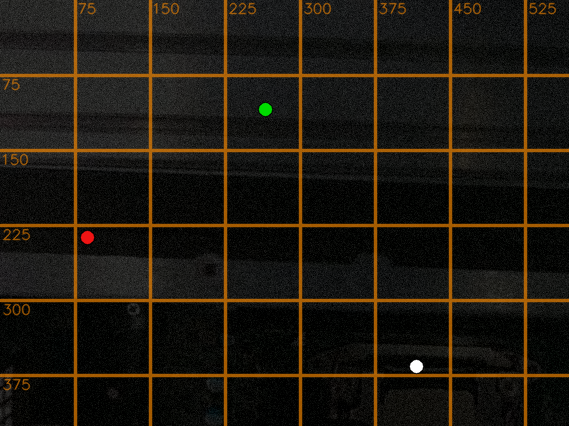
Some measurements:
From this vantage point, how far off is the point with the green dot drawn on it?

24.4cm

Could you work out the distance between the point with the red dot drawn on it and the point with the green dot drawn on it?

18.3cm

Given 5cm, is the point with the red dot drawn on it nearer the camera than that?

No

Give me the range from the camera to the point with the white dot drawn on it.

22.1cm

